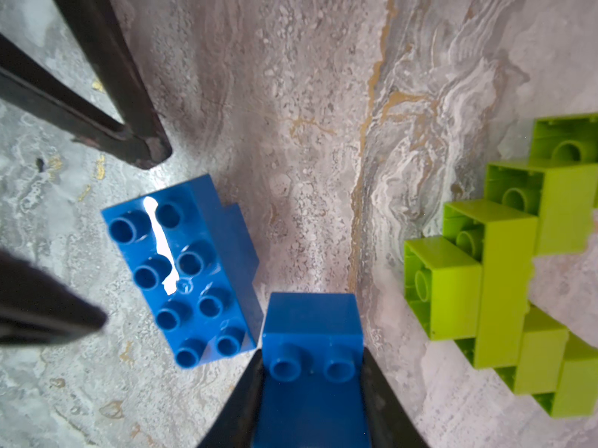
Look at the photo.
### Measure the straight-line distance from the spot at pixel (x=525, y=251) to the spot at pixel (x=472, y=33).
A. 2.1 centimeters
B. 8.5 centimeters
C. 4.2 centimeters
B

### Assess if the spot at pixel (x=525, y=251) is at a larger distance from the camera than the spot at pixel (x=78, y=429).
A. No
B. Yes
A

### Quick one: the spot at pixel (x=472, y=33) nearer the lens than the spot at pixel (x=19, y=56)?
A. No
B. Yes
A

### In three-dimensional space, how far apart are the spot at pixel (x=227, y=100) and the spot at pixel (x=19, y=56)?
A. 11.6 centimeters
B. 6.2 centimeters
B

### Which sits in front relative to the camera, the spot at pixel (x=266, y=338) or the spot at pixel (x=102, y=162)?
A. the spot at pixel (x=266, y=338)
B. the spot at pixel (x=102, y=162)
A

